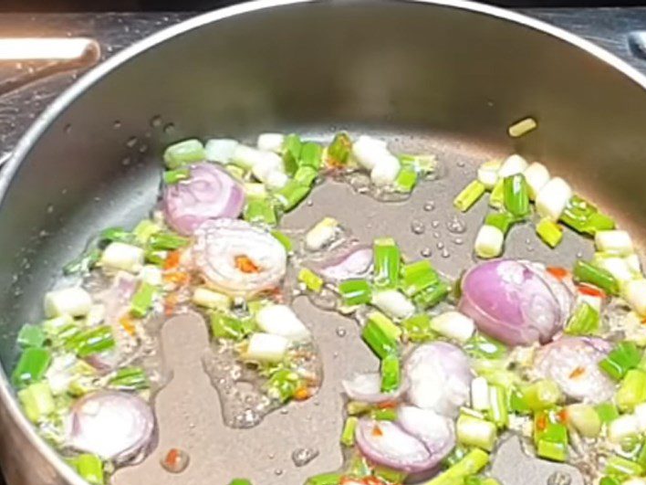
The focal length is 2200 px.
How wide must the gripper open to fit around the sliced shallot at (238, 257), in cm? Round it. 3
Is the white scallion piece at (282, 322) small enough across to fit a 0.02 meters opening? yes
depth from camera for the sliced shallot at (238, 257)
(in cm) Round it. 63
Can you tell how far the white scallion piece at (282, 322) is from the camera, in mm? 626
